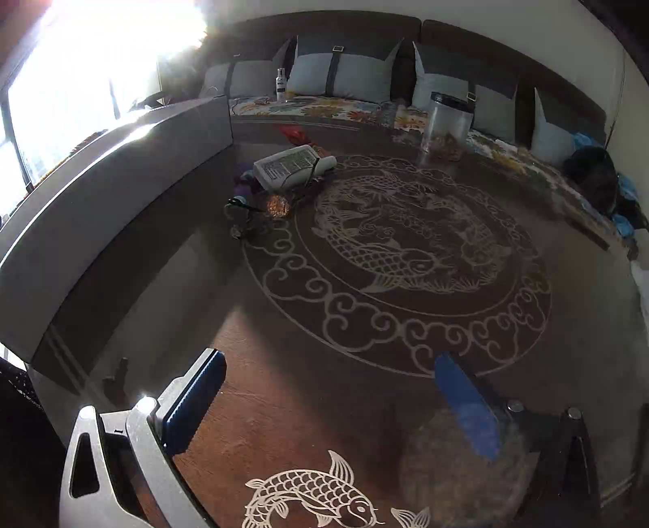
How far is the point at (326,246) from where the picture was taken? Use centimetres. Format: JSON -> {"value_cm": 22.4}
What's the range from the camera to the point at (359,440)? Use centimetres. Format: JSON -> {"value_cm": 12.5}
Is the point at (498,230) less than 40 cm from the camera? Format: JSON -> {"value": true}
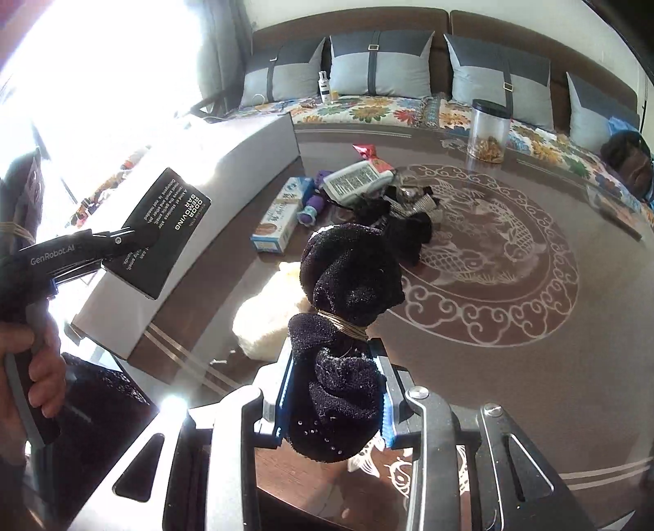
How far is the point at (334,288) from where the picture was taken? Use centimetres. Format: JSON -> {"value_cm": 11.1}
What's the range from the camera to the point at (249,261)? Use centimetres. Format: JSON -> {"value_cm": 30.9}
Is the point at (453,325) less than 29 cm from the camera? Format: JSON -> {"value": true}
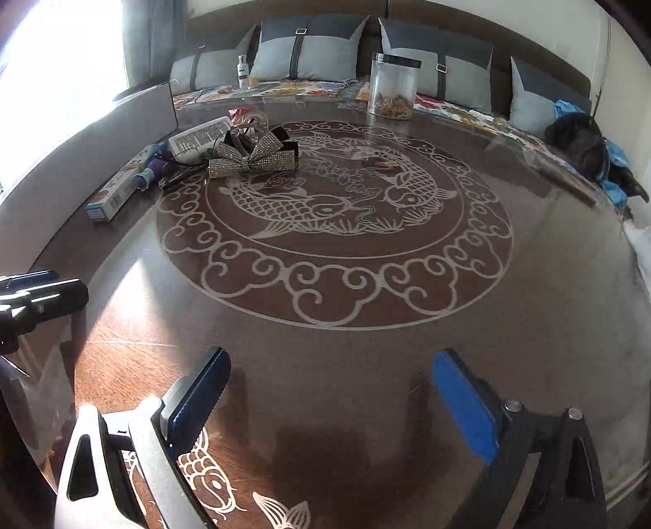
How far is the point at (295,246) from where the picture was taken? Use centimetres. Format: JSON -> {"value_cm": 17.3}
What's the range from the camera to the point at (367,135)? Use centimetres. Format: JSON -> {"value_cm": 31.4}
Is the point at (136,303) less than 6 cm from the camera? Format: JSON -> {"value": false}
